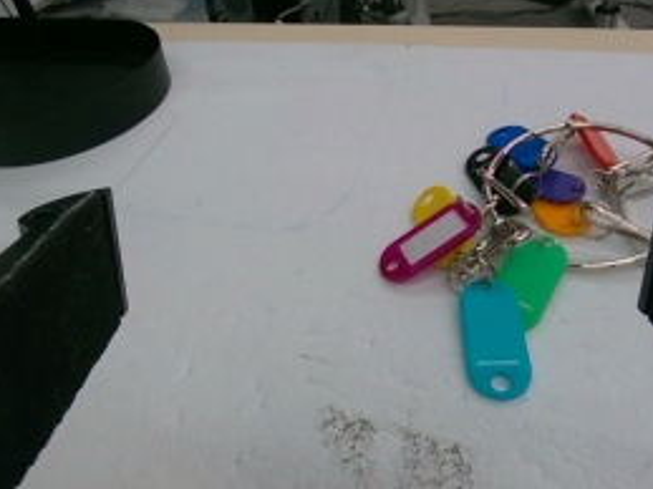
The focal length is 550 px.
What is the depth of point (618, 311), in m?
0.205
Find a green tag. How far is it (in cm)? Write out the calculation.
Pixel: (535, 260)
Edges: (503, 266), (552, 290)
Apparent size = sqrt((552 - 503)^2 + (290 - 266)^2) = 55 px
Physical size ≈ 2.0 cm
Distance = focal length * physical size / apparent size = 550 * 2.0 / 55 = 20.0 cm
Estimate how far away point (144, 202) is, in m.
0.292
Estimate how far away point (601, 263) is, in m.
0.220
